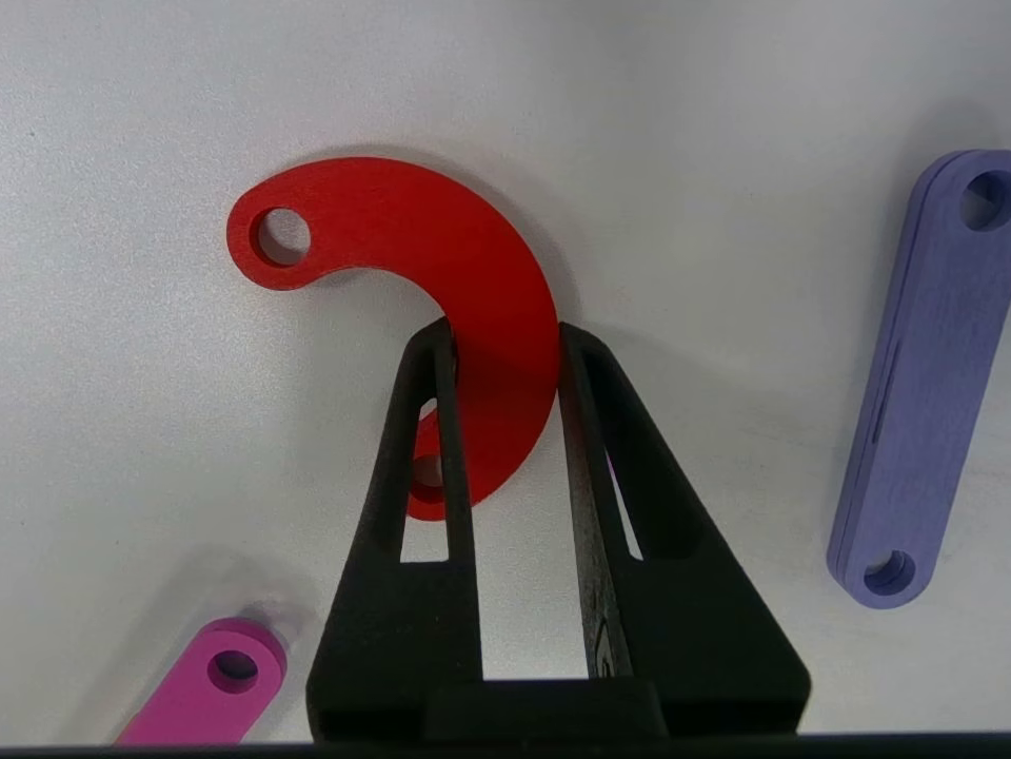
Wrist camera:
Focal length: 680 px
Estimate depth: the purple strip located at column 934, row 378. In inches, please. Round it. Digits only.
5
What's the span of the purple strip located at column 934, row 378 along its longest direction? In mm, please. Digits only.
87
